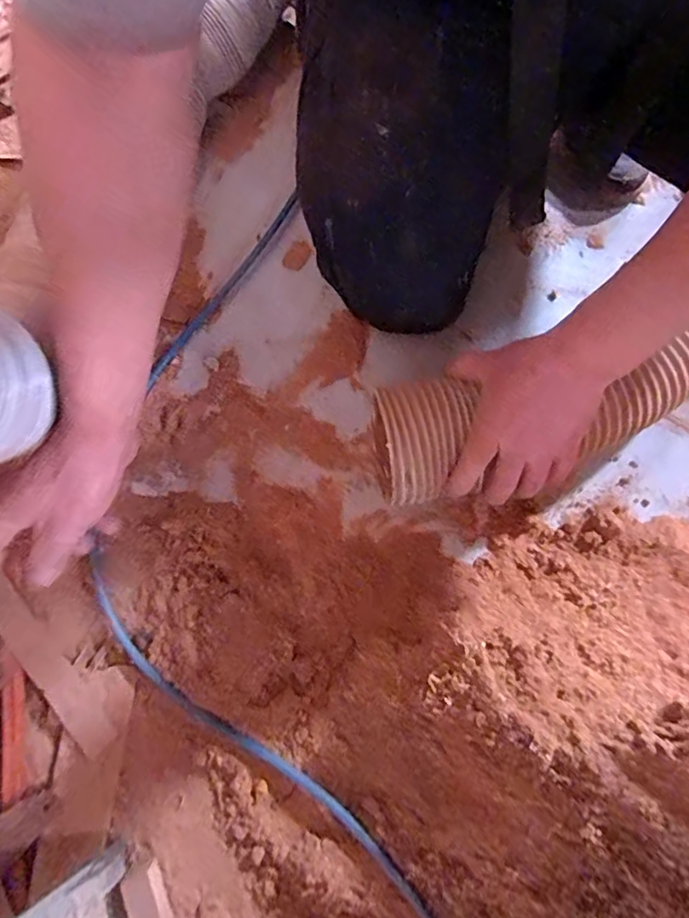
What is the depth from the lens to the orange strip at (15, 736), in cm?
44.7
